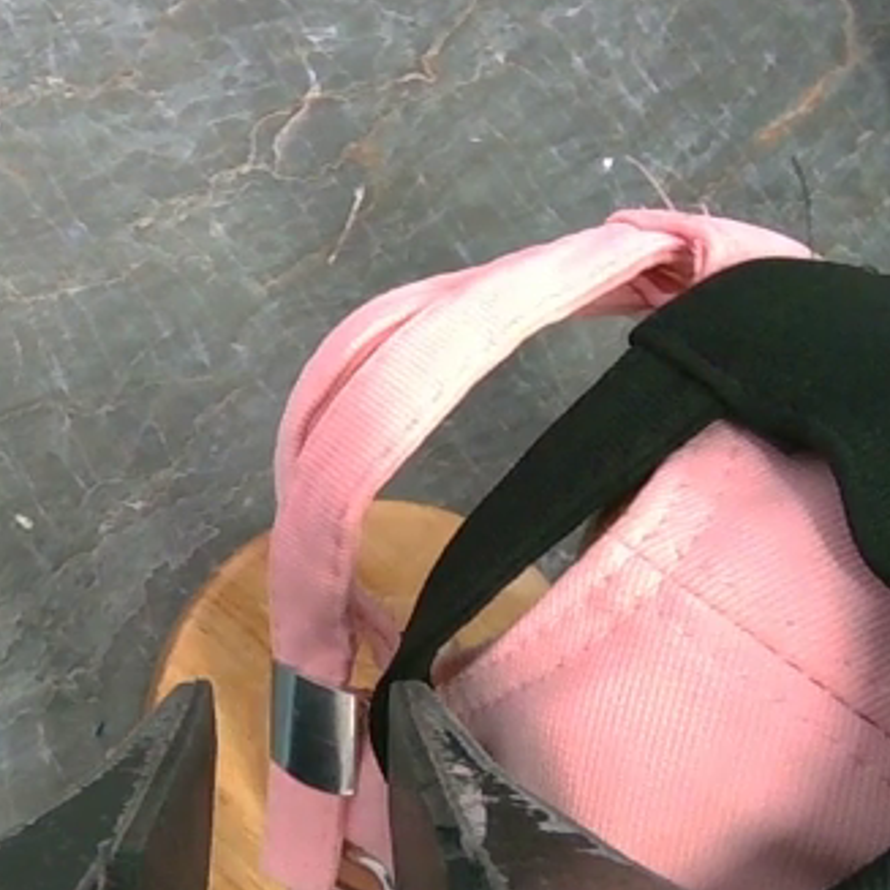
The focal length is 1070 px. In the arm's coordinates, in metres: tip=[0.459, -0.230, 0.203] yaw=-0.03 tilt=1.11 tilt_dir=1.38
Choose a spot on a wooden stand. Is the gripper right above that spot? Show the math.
Wooden stand: at (221, 646)
Going straight down, the gripper lands at: (279, 705)
Error right in the picture ≈ 0.029 m (measured in the arm's xy plane; from this camera angle, the point appears left of the landing spot)
Error up in the picture ≈ 0.030 m
Picture right, in the arm's axes = (cos(yaw), sin(yaw)) = (cos(-0.03), sin(-0.03)) = (1.000, -0.030)
Picture up, in the arm's axes = (-sin(yaw), cos(yaw)) = (0.030, 1.000)
Move = error right * picture right + error up * picture up = 0.029 * (1.000, -0.030) + 0.030 * (0.030, 1.000) = (0.030, 0.029) m
Goal = tip + move = (0.459, -0.230) + (0.030, 0.029) = (0.489, -0.201) m
Distance to move = sqrt(0.030^2 + 0.029^2) = 0.042 m
Lined up (within 0.02 m)? 0.042 >= 0.02, so no
